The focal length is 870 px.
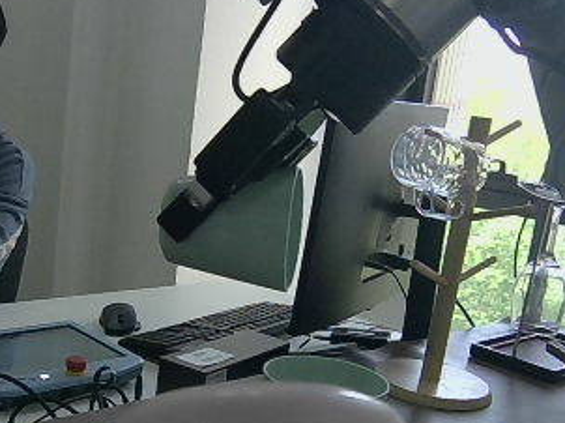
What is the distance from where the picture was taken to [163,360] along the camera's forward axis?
1.164 m

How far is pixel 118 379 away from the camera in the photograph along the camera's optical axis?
3.865 feet

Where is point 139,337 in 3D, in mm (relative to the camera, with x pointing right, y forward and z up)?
(-232, 1391, -205)

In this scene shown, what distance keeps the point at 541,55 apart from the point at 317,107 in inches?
5.63

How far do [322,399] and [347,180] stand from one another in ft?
3.403

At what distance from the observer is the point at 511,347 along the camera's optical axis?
1.288 metres

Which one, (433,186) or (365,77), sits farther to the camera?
(433,186)

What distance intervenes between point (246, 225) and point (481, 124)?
1.968 feet

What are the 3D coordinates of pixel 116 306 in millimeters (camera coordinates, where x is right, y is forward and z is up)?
(-290, 1504, -165)

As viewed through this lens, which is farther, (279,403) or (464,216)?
(464,216)

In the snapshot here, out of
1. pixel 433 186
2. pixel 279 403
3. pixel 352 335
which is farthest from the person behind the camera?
pixel 352 335

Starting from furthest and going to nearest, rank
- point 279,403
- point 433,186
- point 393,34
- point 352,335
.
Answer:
point 352,335 > point 433,186 > point 393,34 > point 279,403

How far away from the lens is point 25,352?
48.46 inches

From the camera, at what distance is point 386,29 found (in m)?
0.500

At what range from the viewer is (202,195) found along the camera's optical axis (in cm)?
50.0

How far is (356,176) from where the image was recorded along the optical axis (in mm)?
1179

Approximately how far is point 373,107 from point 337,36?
0.152 ft

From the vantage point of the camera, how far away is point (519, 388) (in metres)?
1.133

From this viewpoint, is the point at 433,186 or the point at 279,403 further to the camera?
the point at 433,186

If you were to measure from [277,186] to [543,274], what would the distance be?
888 mm

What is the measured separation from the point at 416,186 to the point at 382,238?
0.333m

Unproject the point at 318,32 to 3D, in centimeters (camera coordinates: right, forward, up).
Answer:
(2.0, 50.3, 10.0)

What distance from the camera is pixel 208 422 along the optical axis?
122mm
